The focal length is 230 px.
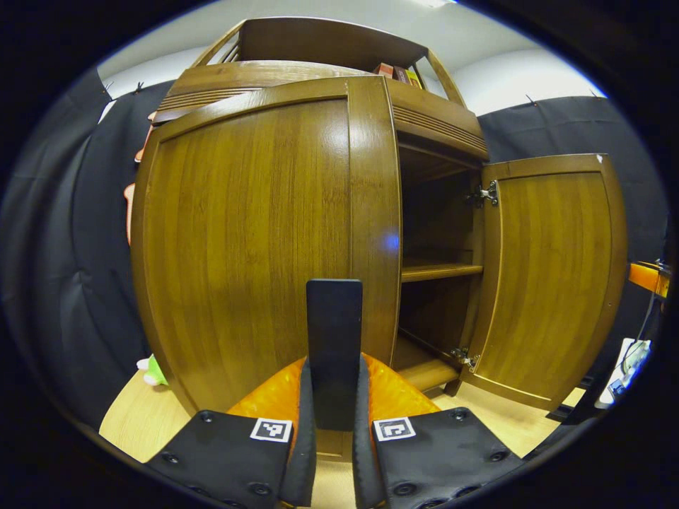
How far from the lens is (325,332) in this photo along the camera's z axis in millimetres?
105

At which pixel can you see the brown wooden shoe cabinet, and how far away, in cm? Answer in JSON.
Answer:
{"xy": [438, 120], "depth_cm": 29.5}

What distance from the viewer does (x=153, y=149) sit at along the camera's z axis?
0.163 meters

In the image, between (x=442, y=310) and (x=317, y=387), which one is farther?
(x=442, y=310)

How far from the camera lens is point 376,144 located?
14.5cm

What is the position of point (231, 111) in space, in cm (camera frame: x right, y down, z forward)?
(-9.7, -15.2, 15.1)

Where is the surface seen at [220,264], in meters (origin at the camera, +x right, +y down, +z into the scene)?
(-0.100, 0.010, 0.171)

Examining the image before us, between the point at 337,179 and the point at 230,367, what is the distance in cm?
22.0

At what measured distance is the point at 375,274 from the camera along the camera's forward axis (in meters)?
0.153

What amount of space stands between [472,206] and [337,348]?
16.49 inches

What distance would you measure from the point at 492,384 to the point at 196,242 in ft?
1.843

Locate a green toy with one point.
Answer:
(153, 371)

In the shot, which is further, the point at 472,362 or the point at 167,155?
the point at 472,362

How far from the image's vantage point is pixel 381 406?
2.92 inches

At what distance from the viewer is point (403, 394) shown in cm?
8.1

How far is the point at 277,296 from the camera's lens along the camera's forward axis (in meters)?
0.168

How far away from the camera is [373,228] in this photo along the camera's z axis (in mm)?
152

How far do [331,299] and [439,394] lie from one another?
57.1 centimetres

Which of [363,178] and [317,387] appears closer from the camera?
[317,387]
